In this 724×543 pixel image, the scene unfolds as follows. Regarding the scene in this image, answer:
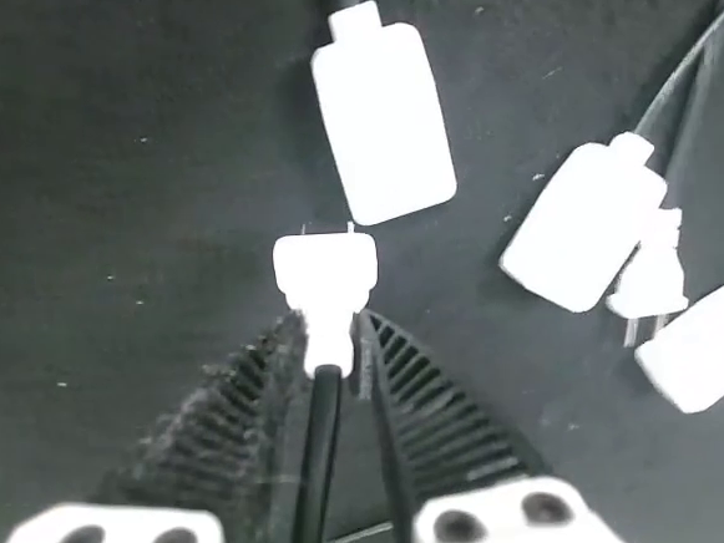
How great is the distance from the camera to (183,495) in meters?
0.08

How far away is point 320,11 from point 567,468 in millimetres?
213

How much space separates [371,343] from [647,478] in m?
0.21

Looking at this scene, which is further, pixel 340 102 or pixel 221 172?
pixel 221 172

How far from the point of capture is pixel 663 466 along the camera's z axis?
264mm

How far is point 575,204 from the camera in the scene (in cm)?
17.4

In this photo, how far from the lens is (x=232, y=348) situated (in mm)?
195

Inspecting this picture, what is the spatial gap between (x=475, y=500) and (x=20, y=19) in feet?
0.50

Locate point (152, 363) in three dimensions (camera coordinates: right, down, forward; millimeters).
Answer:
(-70, 31, 191)

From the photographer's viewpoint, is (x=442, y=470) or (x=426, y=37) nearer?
(x=442, y=470)

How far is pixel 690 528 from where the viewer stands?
0.29 m

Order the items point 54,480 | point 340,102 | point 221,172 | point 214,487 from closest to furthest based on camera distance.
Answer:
1. point 214,487
2. point 340,102
3. point 221,172
4. point 54,480

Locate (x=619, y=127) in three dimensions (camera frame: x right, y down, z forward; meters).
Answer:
(0.086, -0.048, 0.186)

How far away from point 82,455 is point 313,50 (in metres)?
0.16

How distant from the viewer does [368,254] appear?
13.6 cm

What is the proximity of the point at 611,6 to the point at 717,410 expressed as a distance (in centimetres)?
18.7

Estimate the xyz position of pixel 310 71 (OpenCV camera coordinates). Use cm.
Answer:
(-1.5, -5.7, 16.1)

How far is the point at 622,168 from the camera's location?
17.4 centimetres

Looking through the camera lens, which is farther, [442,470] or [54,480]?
[54,480]

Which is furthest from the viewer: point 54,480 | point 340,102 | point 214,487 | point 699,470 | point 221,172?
point 699,470

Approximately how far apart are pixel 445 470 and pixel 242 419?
34 millimetres

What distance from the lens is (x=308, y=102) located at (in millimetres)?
165

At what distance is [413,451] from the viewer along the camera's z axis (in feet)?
0.30
